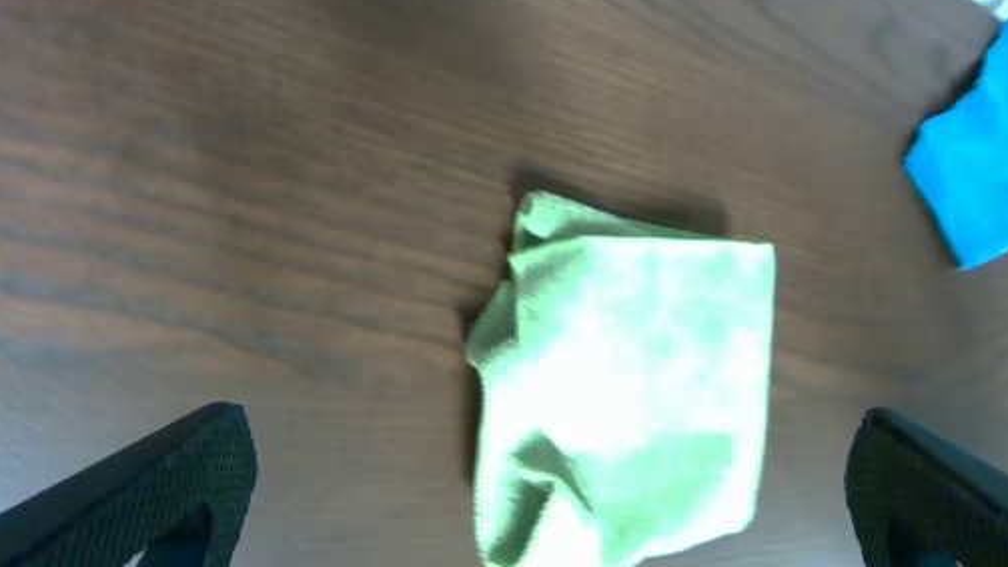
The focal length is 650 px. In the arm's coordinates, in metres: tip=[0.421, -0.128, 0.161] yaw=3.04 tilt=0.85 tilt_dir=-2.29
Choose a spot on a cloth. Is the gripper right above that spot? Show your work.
Cloth: pixel (622, 333)
Spot straight below the gripper: (281, 378)
Gap right in the image ≈ 0.126 m
Gap up in the image ≈ 0.017 m
Image right, in the arm's axes = (cos(yaw), sin(yaw)) = (cos(3.04), sin(3.04)) = (-0.995, 0.101)
Image up, in the arm's axes = (-sin(yaw), cos(yaw)) = (-0.101, -0.995)
Move = gap right × image right + gap up × image up = 0.126 × (-0.995, 0.101) + 0.017 × (-0.101, -0.995) = (-0.127, -0.004) m
New position = tip + move = (0.421, -0.128) + (-0.127, -0.004) = (0.294, -0.132) m
Distance to move = √((-0.127)² + (-0.004)²) = 0.127 m
Lined up (within 0.02 m)? 0.127 ≥ 0.02, so no
